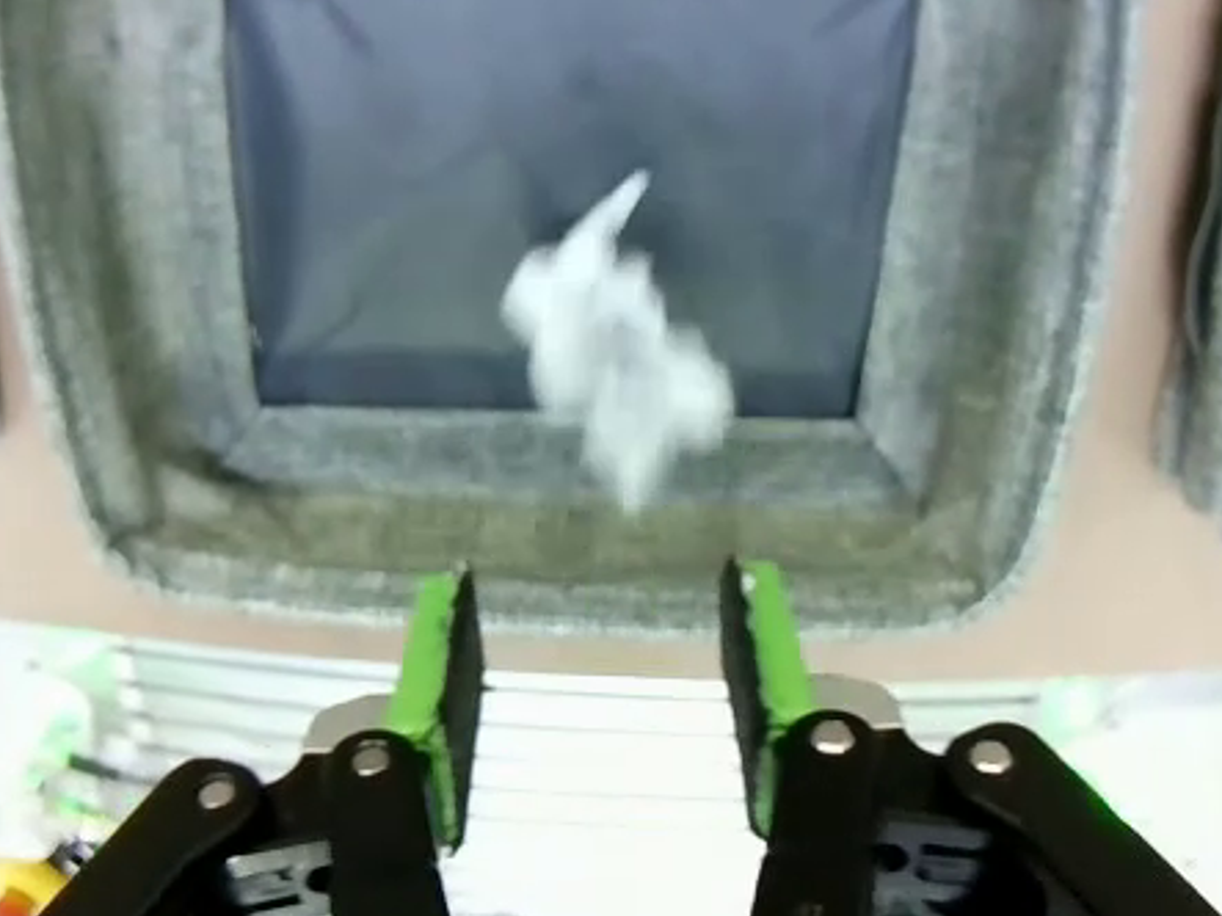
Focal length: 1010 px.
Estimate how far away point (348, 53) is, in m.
0.29
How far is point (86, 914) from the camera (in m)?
0.08
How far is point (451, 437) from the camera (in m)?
0.34
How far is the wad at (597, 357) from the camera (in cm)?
33.0
